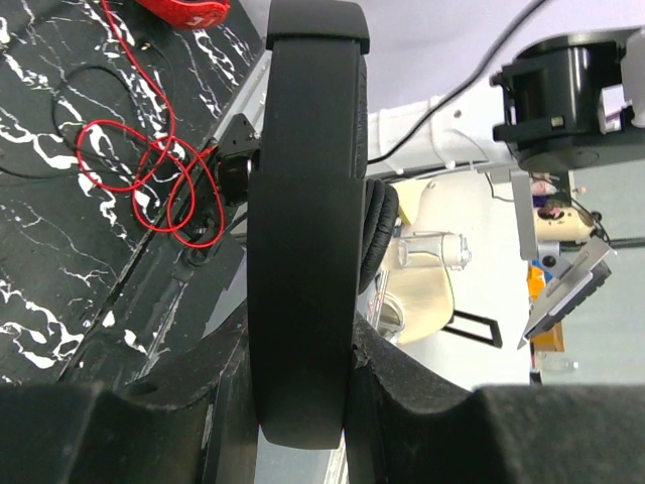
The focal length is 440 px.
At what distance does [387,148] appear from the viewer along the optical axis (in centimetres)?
42.0

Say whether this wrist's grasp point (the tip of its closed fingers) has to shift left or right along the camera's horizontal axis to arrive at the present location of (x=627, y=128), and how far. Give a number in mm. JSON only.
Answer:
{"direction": "right", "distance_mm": 228}

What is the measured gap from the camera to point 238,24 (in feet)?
2.012

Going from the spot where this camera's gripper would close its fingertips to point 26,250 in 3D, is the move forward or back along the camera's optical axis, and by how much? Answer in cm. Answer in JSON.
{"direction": "forward", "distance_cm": 19.1}

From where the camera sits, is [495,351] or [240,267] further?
[495,351]

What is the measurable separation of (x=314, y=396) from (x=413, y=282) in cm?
137.1

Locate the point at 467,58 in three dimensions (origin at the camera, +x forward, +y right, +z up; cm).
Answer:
(64.9, 21.3, 27.0)

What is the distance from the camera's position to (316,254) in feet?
0.303

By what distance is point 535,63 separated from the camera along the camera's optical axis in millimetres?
339

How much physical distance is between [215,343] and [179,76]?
47.8 centimetres

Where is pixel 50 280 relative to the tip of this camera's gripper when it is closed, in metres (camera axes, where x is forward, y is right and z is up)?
(0.206, -0.221, -0.013)

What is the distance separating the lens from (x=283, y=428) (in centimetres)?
10.6

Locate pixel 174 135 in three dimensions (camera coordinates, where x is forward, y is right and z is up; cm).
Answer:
(49.1, -16.9, 12.1)

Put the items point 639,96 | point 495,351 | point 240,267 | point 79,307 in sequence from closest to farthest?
1. point 639,96
2. point 79,307
3. point 240,267
4. point 495,351

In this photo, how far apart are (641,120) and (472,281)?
2190 mm

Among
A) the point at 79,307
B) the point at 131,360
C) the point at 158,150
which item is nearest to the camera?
the point at 79,307

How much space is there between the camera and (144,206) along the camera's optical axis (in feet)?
1.458

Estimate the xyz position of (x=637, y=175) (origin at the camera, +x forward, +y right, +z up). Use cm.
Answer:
(295.4, 210.0, 44.0)

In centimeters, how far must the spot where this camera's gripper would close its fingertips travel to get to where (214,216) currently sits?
39.9

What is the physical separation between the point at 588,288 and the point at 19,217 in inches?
26.81

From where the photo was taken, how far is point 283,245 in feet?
0.300

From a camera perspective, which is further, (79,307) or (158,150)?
(158,150)

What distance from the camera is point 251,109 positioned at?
2.042ft

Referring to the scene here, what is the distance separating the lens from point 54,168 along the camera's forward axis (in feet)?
1.198

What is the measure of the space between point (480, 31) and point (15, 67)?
560 mm

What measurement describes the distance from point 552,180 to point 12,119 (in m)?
3.391
